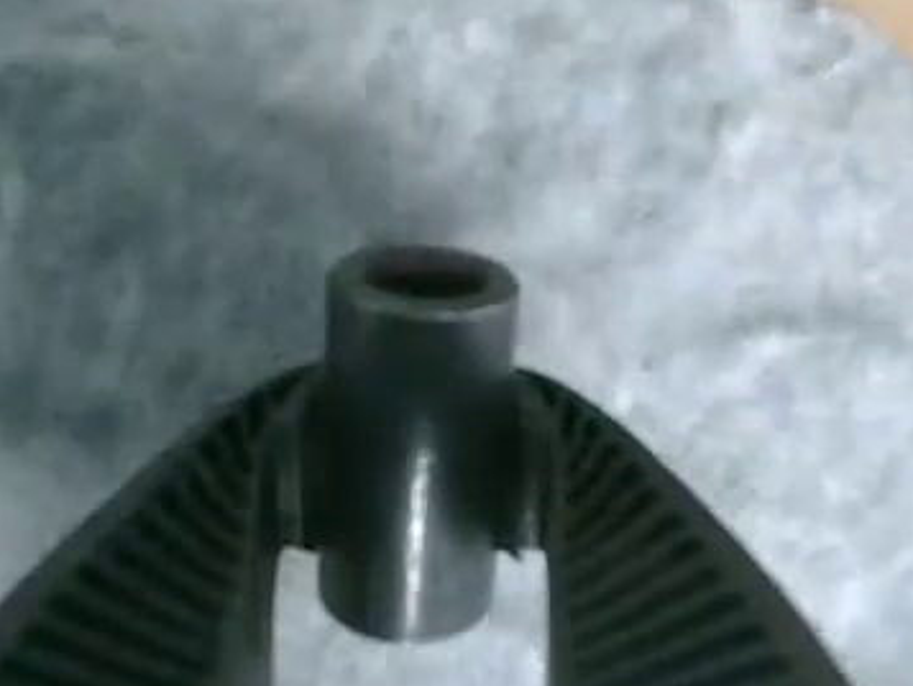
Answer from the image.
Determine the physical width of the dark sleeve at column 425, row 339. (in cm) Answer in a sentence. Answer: To grasp the dark sleeve at column 425, row 339, the gripper must open about 2 cm.
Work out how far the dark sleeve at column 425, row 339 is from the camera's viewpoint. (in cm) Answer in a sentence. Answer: The estimated depth of the dark sleeve at column 425, row 339 from the camera is 10 cm.
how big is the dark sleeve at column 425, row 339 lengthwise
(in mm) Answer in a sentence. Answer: Measured end to end, the dark sleeve at column 425, row 339 is approximately 38 mm.
